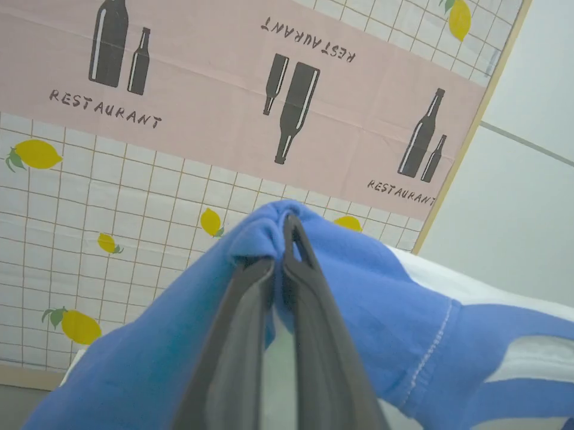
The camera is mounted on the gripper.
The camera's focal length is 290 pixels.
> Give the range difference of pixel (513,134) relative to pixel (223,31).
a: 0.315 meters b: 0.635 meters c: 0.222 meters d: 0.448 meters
d
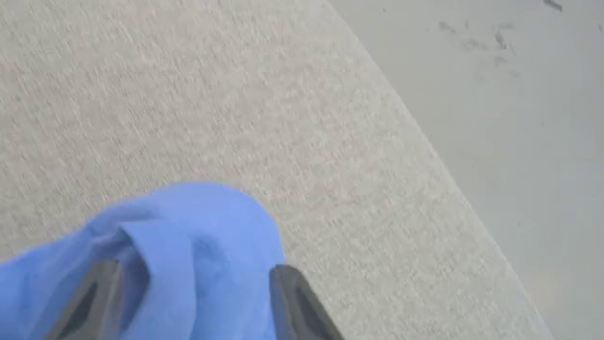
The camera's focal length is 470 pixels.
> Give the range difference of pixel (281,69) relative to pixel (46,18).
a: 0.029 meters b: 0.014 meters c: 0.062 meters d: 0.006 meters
c
